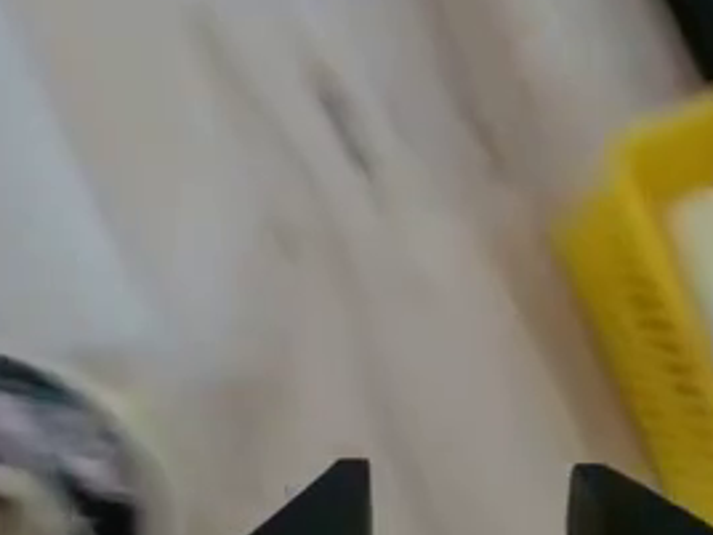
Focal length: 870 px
* **the spot at (522, 379) depth estimate (m):** 0.282
* **the spot at (331, 38) distance from viewpoint (m):** 0.290
* **camera-nearest of the spot at (690, 395) and the spot at (549, 299):** spot at (690, 395)
* **estimated 3D distance, the spot at (549, 299) to the spot at (168, 246) (m):** 0.127
* **direct distance the spot at (690, 395)–the spot at (123, 384) (m):** 0.165
